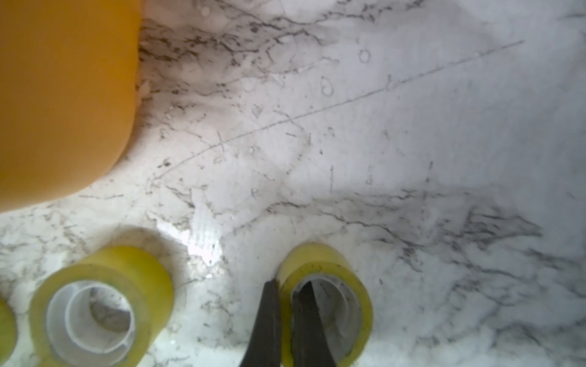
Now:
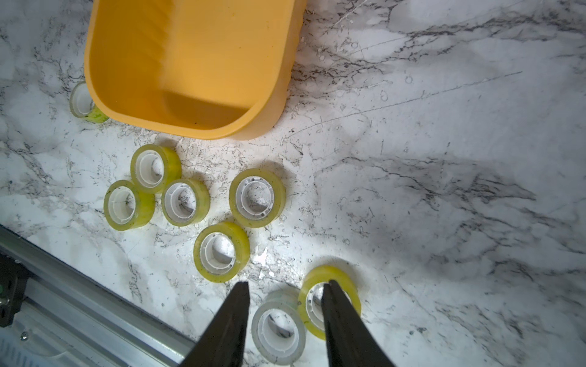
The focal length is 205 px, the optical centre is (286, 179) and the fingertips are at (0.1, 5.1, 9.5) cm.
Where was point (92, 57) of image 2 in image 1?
out of view
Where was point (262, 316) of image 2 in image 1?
out of view
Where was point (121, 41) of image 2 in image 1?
out of view
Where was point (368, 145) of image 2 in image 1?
[308, 179]
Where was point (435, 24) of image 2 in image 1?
out of view
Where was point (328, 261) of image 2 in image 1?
out of view
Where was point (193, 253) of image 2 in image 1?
out of view
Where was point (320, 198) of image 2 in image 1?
[237, 281]
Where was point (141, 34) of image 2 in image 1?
out of view
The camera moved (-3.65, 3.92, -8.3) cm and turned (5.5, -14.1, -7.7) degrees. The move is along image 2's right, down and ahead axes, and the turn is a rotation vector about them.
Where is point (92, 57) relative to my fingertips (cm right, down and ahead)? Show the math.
Same point in image 1: out of view, so can't triangulate
Depth by eye ≈ 16.4 cm
Right of the camera ≈ -15.5 cm
Down from the camera ≈ -9.1 cm
From the fingertips = (right, down, depth) - fingertips = (-15.5, -9.1, 16.4) - (0.1, 5.1, 9.5) = (-15.6, -14.2, 6.9) cm
If I closed now, would that point be between the fingertips? no
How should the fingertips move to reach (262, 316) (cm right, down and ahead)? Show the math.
Same point in image 1: out of view, so can't triangulate
Depth by eye ≈ 17.4 cm
Right of the camera ≈ -2.0 cm
Down from the camera ≈ 10.8 cm
From the fingertips = (right, down, depth) - fingertips = (-2.0, 10.8, 17.4) - (0.1, 5.1, 9.5) = (-2.1, 5.7, 7.9) cm
If I closed now, would that point be between the fingertips? no
